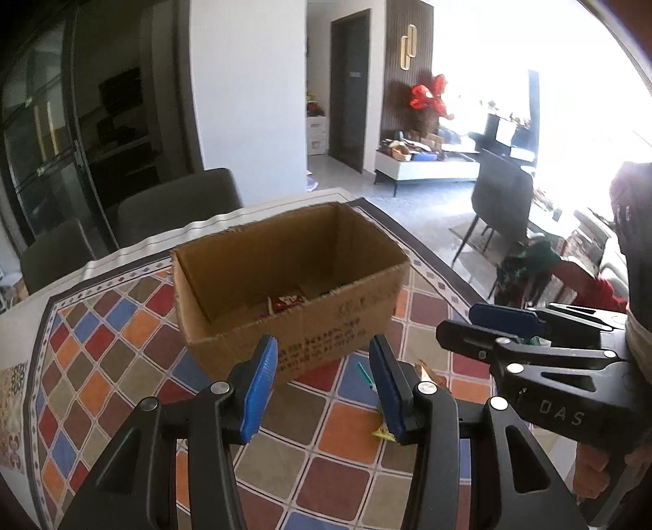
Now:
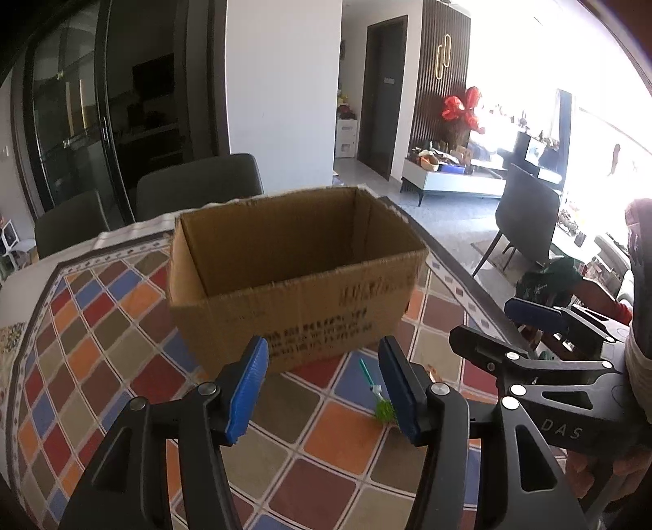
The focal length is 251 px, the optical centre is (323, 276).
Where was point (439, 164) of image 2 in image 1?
[411, 154]
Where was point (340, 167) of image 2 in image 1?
[312, 165]
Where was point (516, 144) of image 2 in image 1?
[486, 126]
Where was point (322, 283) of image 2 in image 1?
[320, 305]
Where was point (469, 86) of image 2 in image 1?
[435, 74]
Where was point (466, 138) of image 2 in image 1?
[436, 125]
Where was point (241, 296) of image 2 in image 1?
[252, 326]
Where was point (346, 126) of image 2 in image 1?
[315, 123]
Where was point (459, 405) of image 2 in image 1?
[447, 404]
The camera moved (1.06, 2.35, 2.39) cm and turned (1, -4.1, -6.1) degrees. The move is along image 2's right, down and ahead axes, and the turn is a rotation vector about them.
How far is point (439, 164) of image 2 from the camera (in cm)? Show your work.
In image 1: (411, 154)
Lens distortion: too large to triangulate
Depth ≈ 198.9 cm
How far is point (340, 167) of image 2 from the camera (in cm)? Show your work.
In image 1: (312, 165)
Lens distortion: too large to triangulate
Depth ≈ 309.2 cm
